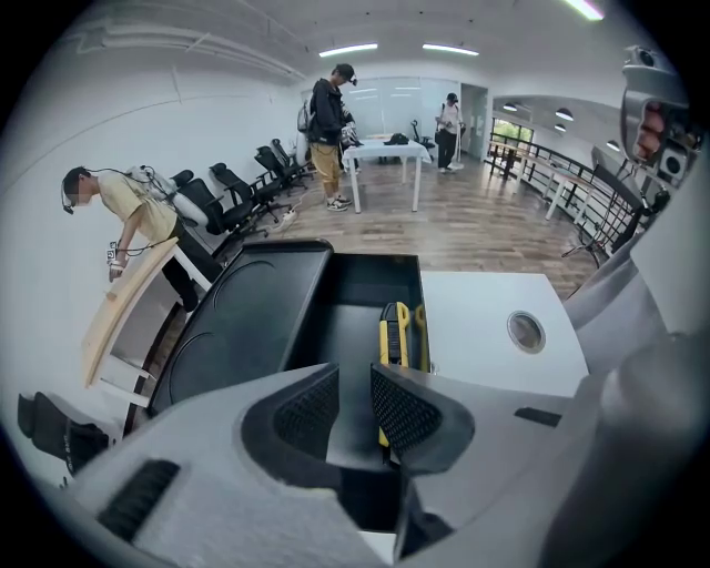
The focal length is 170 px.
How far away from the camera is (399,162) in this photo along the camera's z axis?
3824 millimetres

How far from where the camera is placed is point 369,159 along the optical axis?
4.271 meters

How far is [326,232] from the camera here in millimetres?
1888

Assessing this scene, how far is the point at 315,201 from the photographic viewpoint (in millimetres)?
2564

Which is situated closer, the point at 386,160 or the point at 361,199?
the point at 361,199

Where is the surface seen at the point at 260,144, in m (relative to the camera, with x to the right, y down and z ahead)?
(-1.894, -2.784, 2.490)

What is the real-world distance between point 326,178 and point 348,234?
0.882 meters

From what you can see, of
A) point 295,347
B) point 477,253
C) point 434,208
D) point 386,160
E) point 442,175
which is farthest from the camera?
point 386,160

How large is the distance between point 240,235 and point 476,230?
3040mm

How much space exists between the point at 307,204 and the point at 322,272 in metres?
2.784

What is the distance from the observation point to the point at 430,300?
0.766 feet

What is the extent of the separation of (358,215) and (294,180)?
2646 mm

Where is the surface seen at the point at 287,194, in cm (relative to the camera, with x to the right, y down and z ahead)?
(-137.0, -182.6, 303.4)

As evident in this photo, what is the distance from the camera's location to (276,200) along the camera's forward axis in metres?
2.900

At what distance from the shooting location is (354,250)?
160.7 centimetres

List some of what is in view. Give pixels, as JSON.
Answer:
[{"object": "black box", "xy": [365, 275]}]

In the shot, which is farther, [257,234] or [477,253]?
[257,234]

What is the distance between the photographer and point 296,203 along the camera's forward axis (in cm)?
262.8
